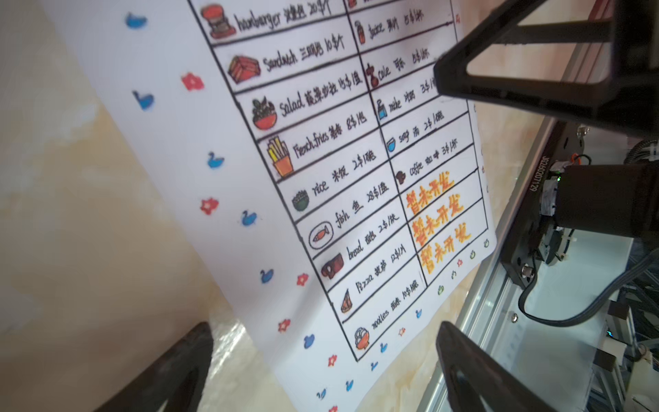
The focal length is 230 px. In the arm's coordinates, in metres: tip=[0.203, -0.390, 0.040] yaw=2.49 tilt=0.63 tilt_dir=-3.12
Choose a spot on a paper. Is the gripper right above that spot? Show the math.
Paper: pixel (310, 158)
Going straight down, the gripper lands at: (299, 301)
Offset right in the image: about 0.006 m
Offset up in the image: about 0.069 m
Image right, in the arm's axes = (cos(yaw), sin(yaw)) = (cos(2.49), sin(2.49)) = (-0.795, 0.606)
Image up, in the arm's axes = (-sin(yaw), cos(yaw)) = (-0.606, -0.795)
Move = offset right * image right + offset up * image up = 0.006 * (-0.795, 0.606) + 0.069 * (-0.606, -0.795) = (-0.047, -0.051) m
Target = tip + move = (0.203, -0.390) + (-0.047, -0.051) = (0.156, -0.441) m
Length of the move = sqrt((-0.047)^2 + (-0.051)^2) = 0.069 m
Lined up (within 0.02 m)? 0.069 >= 0.02, so no
